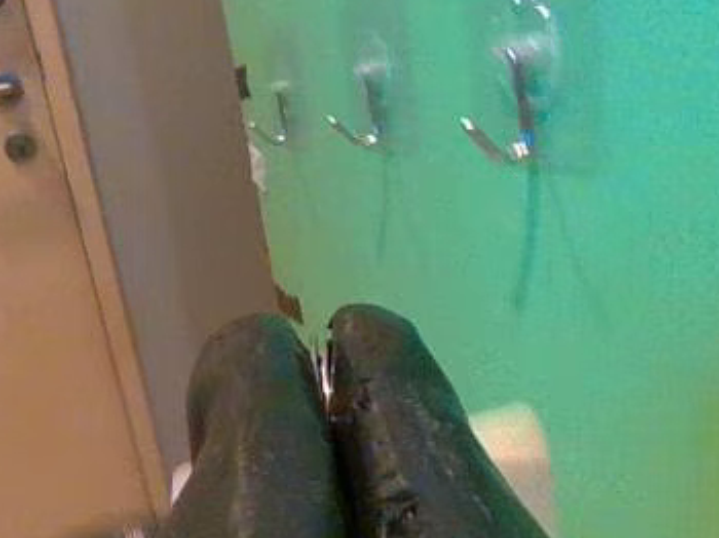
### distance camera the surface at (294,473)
0.066 m

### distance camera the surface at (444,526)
0.062 m

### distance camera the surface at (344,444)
0.073 m

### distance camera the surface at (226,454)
0.067 m

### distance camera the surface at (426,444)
0.068 m

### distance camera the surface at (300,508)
0.063 m

